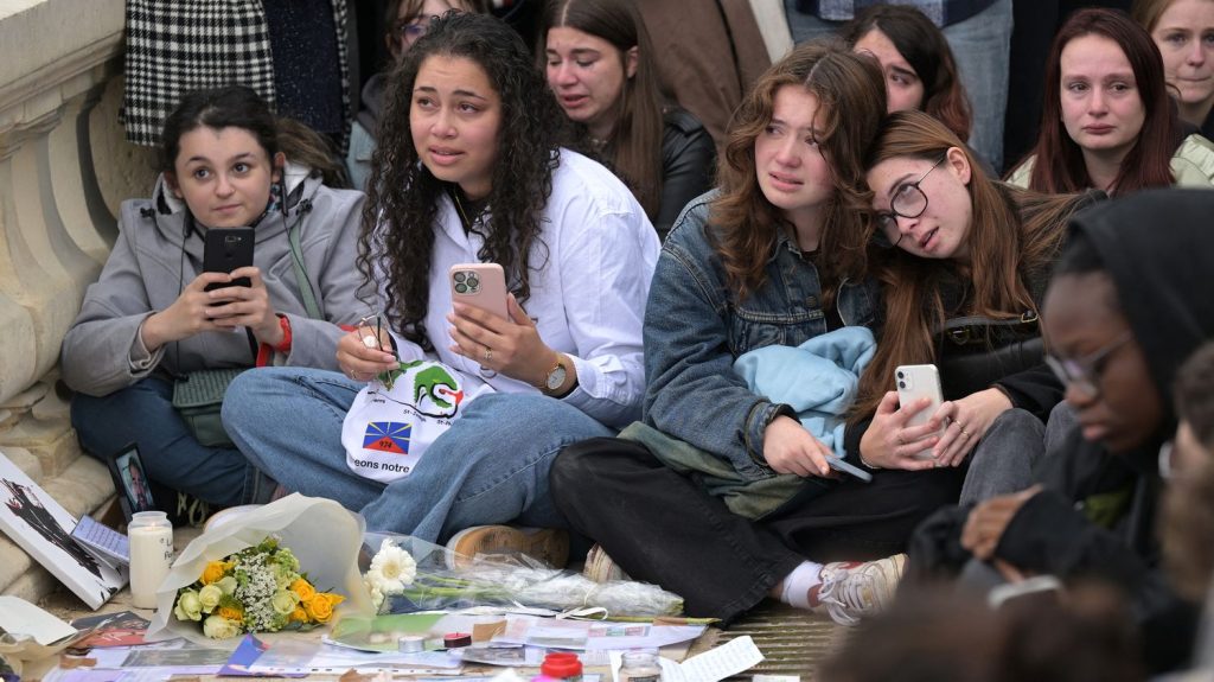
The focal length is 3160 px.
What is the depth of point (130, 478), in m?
8.633
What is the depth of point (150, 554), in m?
7.734
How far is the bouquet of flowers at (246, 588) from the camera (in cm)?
710.2
